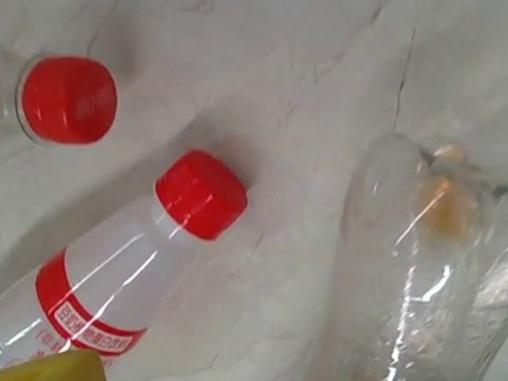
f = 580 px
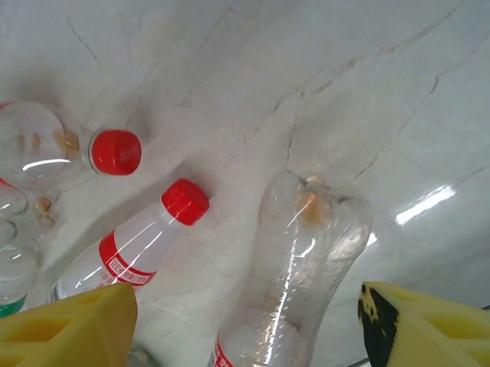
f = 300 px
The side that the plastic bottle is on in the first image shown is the left.
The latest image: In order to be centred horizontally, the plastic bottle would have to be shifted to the right.
